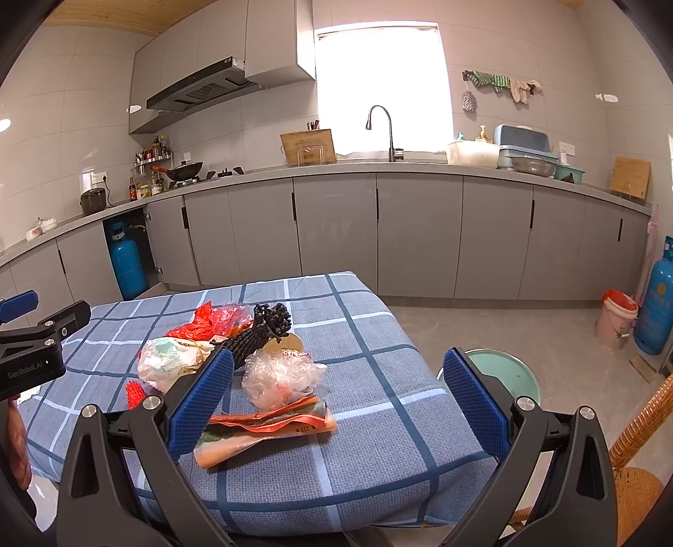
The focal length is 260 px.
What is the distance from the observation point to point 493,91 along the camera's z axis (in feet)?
3.947

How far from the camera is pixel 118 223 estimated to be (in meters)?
1.413

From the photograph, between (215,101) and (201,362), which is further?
(215,101)

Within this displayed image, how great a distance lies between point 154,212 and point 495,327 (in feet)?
7.583

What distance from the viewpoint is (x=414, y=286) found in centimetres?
133.8

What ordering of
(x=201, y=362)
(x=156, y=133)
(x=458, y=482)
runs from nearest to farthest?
(x=458, y=482)
(x=201, y=362)
(x=156, y=133)

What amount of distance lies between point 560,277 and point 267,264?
1.746 metres

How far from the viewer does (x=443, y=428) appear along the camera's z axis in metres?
0.232

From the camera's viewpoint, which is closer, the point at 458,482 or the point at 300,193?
the point at 458,482

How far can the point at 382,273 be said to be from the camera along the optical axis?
1.346 m

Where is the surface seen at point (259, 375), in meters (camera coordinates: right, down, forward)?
(-0.085, 0.108, 0.260)

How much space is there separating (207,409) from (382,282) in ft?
4.332

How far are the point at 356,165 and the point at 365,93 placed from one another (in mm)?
788

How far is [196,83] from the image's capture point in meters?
1.192

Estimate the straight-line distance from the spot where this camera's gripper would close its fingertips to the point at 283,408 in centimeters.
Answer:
14.7

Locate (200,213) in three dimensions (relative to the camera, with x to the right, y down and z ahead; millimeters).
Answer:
(-862, -396, 1448)

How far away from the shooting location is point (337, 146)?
5.364 ft

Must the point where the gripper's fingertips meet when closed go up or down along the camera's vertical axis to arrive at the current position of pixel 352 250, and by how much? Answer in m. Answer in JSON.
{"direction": "up", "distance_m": 0.170}

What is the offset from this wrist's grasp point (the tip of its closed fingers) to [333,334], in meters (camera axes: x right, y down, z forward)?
(-0.008, 0.060, 0.297)

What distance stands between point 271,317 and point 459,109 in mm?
1809

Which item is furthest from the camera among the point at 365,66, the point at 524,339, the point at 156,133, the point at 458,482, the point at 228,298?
the point at 156,133

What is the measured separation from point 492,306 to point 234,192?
5.269 feet

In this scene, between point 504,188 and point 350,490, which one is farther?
point 504,188

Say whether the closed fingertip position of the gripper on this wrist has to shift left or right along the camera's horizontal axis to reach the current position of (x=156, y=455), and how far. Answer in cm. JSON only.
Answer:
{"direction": "left", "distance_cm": 4.7}

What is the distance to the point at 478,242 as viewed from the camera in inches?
45.67

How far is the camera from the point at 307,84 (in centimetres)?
148.5

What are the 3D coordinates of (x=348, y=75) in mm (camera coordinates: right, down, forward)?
(74, -1393, 1409)
